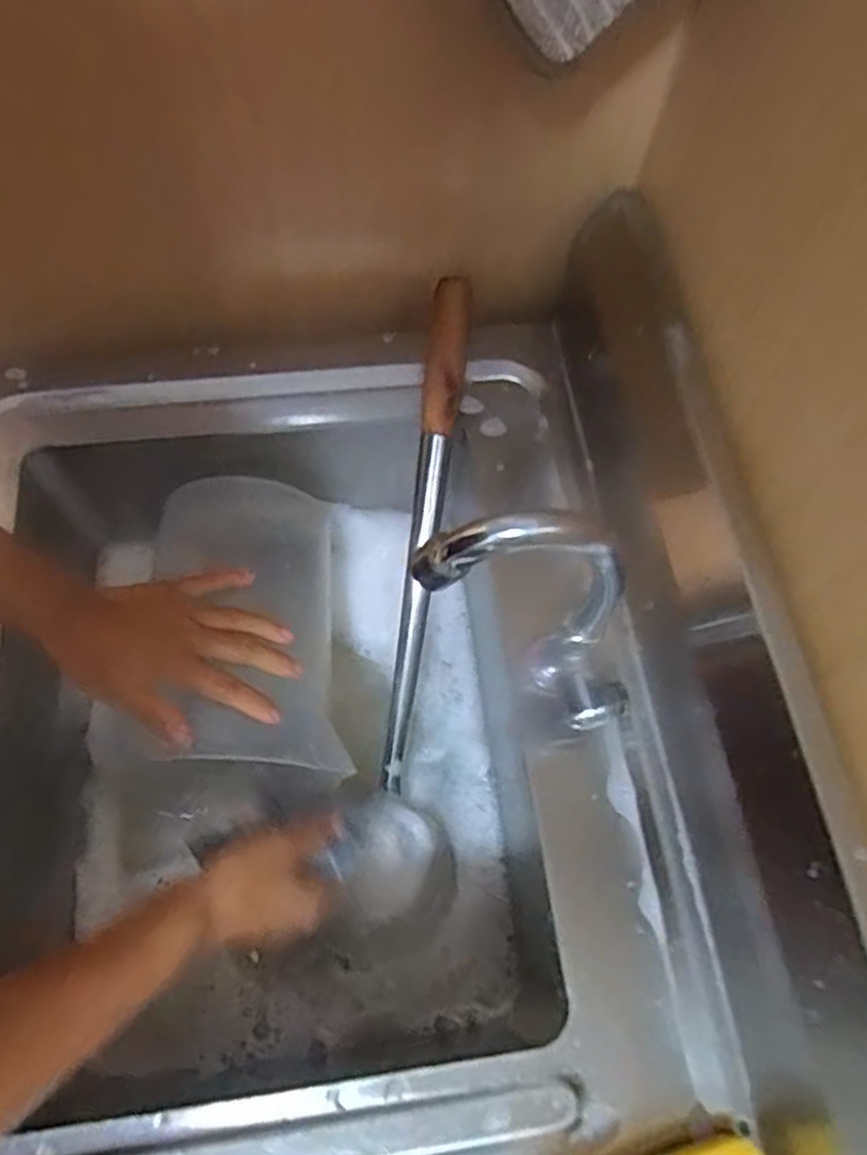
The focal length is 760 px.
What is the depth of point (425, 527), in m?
0.542
